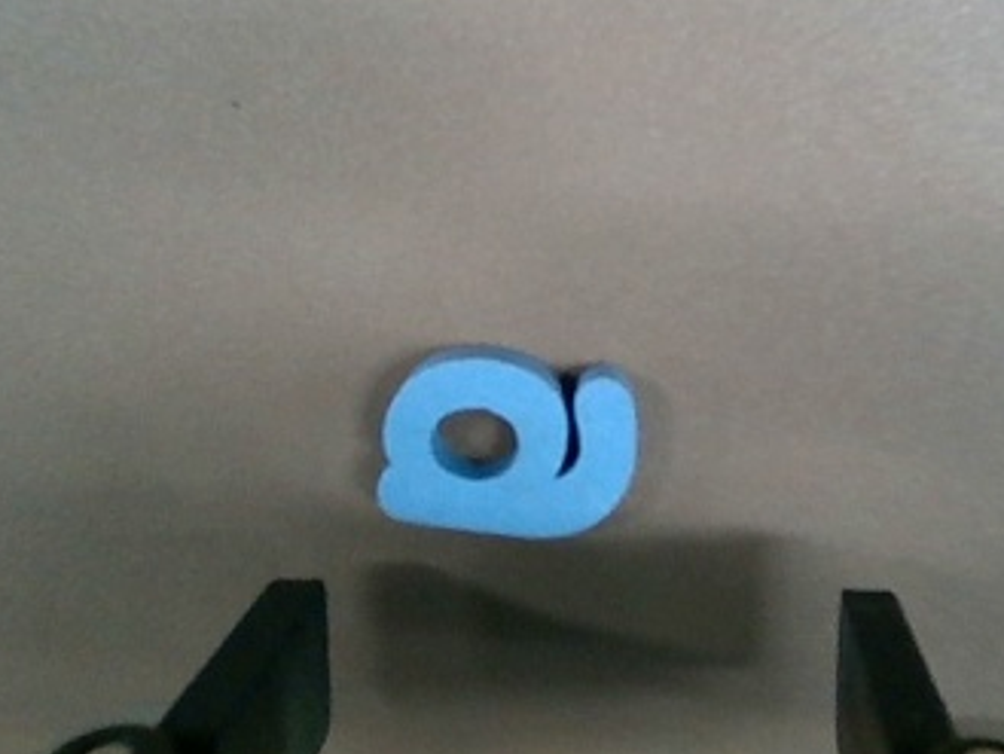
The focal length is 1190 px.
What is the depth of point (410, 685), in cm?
16.6
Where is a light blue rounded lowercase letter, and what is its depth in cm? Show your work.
Location: (563, 477)
Endpoints: (382, 428), (637, 458)
Span in pixels = sqrt((637 - 382)**2 + (458 - 428)**2) = 257 px
Physical span ~ 3.3 cm
Distance = focal length * physical span / span in pixels = 1190 * 3.3 / 257 = 15.3 cm
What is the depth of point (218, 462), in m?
0.16
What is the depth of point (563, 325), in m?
0.16
